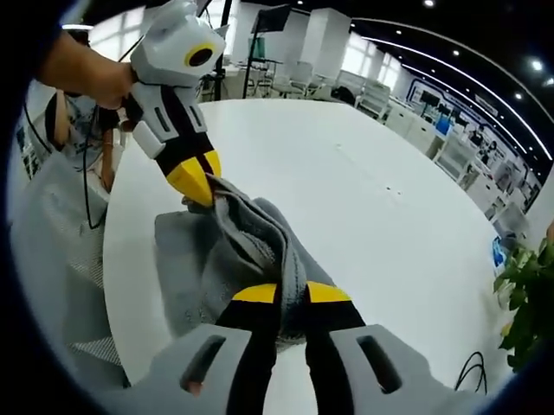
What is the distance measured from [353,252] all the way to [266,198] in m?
0.165

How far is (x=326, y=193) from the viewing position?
343 mm

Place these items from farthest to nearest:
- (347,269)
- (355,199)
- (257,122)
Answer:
(257,122), (355,199), (347,269)

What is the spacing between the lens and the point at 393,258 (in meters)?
0.258

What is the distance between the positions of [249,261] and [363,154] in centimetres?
50.3

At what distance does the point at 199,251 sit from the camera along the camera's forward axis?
194 millimetres

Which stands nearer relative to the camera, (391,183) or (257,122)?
(391,183)

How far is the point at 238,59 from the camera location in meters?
3.310

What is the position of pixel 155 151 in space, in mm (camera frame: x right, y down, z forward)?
(-101, -38, 111)

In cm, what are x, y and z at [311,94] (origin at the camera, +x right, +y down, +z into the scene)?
(47.6, -207.7, 311.8)

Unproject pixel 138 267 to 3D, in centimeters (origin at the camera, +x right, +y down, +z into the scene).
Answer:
(-19.7, 8.8, 17.0)

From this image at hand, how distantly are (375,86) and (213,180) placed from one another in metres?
3.041

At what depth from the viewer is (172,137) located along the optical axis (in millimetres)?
120

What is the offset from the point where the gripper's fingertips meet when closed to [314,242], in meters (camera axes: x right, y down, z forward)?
(0.029, 0.004, 0.131)

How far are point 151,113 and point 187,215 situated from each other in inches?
5.79

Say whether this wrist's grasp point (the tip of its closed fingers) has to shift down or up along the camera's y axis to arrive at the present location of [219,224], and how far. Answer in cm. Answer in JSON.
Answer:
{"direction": "up", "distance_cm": 3.8}

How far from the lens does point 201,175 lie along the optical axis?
0.141 m

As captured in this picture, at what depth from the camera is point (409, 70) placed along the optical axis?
437.1cm

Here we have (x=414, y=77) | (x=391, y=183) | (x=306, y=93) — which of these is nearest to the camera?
(x=391, y=183)

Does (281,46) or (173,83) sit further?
(281,46)

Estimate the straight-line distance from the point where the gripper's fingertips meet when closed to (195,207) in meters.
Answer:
0.119

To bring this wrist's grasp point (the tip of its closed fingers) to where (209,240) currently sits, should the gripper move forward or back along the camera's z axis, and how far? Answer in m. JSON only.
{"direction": "forward", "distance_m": 0.076}

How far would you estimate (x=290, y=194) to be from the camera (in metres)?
0.321

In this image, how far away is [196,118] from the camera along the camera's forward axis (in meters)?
0.158

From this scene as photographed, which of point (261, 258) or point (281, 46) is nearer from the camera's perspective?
point (261, 258)

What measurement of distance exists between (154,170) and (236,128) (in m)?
0.262

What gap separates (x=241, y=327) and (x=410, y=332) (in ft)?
0.861
